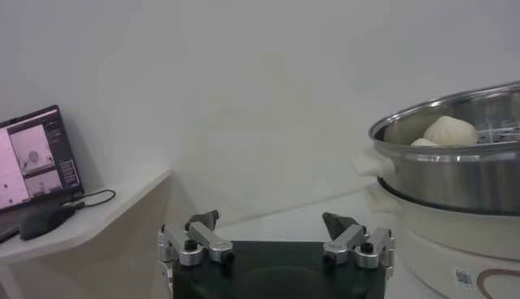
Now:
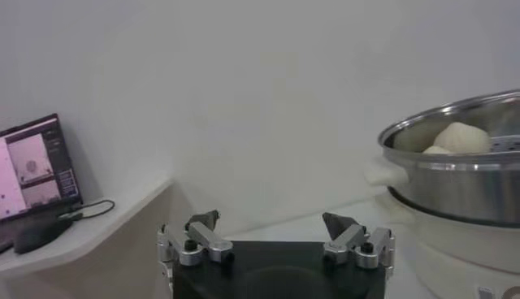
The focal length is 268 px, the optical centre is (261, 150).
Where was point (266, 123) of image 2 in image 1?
[263, 116]
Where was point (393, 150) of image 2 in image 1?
[383, 143]
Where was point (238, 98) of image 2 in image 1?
[236, 91]
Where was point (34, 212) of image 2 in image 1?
[37, 201]
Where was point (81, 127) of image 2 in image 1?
[82, 119]
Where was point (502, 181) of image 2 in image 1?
[481, 171]
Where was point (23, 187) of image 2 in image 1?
[25, 177]
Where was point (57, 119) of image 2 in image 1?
[57, 110]
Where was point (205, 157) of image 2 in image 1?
[203, 148]
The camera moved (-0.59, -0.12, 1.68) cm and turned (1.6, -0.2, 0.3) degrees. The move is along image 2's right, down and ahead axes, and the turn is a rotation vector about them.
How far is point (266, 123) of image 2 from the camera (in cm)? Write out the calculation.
Same point in image 1: (263, 116)
Lens distortion: small
Without the rotation = (263, 116) rotated by (-1.6, 0.2, -0.3) degrees = (264, 124)
Shift in x = 264 − 266 = -2 px, too small to triangulate
Depth by eye ≈ 68.7 cm
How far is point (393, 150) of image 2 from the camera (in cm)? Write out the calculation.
Same point in image 1: (383, 143)
Lens distortion: small
Without the rotation = (383, 143) rotated by (-1.6, 0.2, -0.3) degrees = (384, 150)
Shift in x = 384 − 393 = -9 px, too small to triangulate
Depth by eye ≈ 33.4 cm
